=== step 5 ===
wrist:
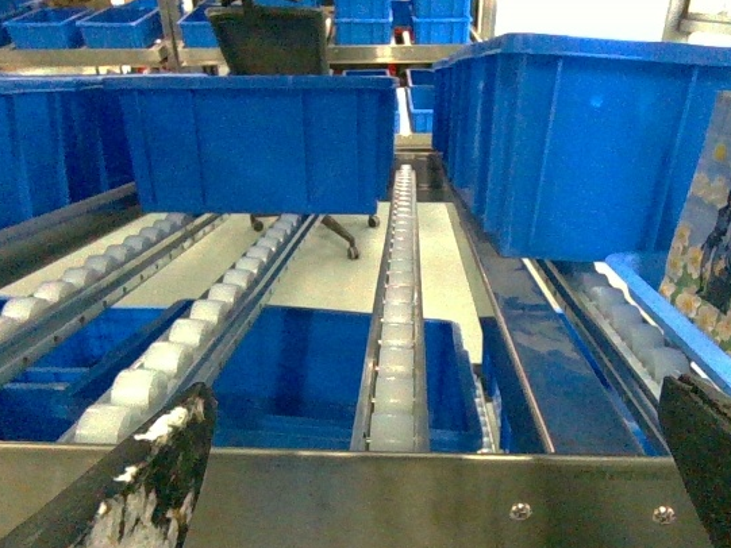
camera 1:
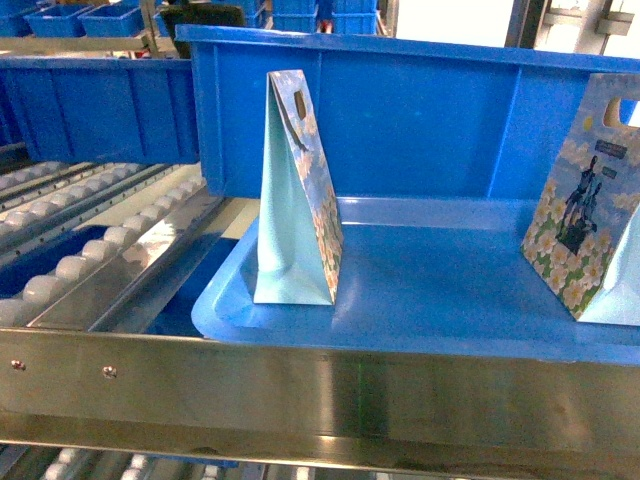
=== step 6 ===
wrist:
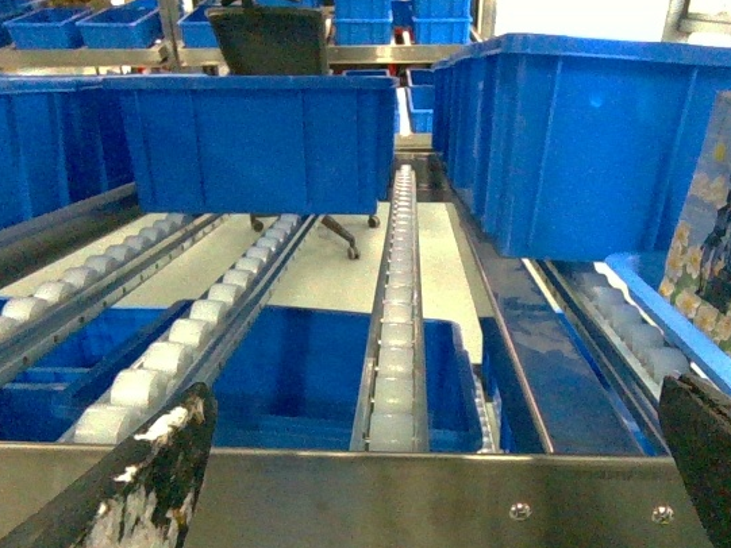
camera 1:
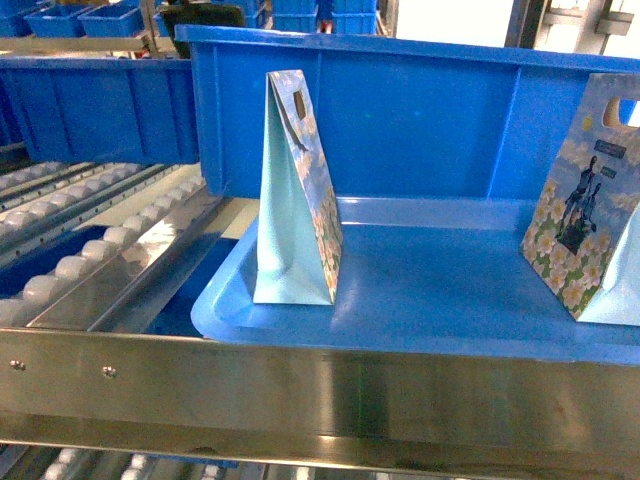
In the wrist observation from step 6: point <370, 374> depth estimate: 34.0 cm
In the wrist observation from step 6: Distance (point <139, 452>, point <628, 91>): 41.9 cm
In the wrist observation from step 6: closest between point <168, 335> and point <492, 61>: Point <168, 335>
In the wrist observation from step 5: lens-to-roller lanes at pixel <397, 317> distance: 39.9 cm
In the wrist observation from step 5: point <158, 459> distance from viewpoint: 8.1 cm
